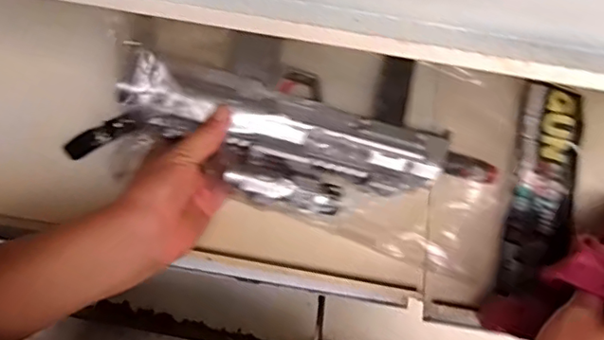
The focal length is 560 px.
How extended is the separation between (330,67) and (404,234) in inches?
6.34

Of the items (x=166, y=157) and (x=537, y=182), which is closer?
(x=166, y=157)

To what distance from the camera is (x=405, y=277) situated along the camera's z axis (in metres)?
0.495

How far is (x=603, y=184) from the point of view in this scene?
0.543m

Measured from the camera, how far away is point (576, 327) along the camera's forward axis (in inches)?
15.12

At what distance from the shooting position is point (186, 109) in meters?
0.439

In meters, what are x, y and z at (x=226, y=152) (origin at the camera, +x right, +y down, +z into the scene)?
(-0.064, -0.014, 0.461)

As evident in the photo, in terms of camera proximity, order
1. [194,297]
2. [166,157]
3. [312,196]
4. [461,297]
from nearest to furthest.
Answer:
[166,157] → [312,196] → [461,297] → [194,297]

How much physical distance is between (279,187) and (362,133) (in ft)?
0.289

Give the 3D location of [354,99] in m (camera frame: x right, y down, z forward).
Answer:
(0.046, -0.065, 0.524)

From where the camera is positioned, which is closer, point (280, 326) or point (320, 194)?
point (320, 194)

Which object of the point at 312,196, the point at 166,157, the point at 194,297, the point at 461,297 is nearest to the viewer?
the point at 166,157

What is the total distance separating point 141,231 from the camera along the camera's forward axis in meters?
0.384

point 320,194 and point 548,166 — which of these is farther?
point 548,166

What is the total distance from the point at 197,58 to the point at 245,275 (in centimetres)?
19.7

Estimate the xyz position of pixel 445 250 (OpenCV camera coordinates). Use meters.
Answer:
(0.118, 0.068, 0.510)

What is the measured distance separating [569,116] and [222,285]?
1.575 feet

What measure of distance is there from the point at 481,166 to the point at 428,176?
0.050m

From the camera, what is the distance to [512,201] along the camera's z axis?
52.8 centimetres

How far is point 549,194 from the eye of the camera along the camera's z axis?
0.537 metres

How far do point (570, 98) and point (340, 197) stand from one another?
0.815 feet

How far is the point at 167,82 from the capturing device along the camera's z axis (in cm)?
41.6

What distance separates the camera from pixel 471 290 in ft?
1.672
